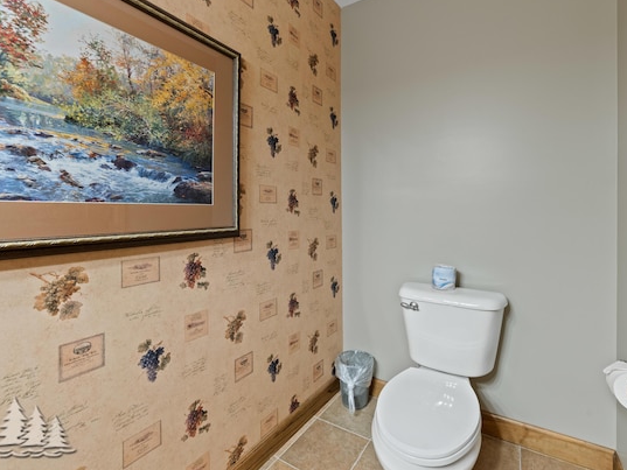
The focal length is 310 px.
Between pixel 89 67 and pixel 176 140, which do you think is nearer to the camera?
pixel 89 67

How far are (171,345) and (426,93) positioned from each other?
168cm

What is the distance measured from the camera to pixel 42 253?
81 cm

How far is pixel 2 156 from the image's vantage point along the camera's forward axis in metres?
0.74

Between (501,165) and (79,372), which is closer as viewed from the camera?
(79,372)

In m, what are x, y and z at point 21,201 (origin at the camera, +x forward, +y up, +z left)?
(0.77, 0.08, 0.67)

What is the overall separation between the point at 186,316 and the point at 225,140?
667mm

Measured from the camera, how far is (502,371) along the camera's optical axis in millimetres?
1493

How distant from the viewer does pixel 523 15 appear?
4.51ft

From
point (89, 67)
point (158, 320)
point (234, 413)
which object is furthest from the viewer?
point (234, 413)

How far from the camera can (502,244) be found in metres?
1.46

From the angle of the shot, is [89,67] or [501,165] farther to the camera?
[501,165]

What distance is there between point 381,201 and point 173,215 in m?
1.16

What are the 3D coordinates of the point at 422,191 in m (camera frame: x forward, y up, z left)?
(1.67, 0.24, -0.61)

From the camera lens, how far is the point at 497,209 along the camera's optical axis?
1.46 meters

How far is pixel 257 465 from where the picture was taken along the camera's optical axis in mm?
1405

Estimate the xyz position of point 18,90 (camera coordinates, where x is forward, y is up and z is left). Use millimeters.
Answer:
(758, 332, 672)

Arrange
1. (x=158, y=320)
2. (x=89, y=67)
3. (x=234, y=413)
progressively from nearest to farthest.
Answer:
(x=89, y=67) → (x=158, y=320) → (x=234, y=413)

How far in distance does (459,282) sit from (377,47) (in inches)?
56.3

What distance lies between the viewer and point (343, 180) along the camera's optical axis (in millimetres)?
1964

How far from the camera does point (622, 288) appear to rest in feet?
3.82

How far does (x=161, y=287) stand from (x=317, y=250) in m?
0.90

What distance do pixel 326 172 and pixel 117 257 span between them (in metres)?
1.19
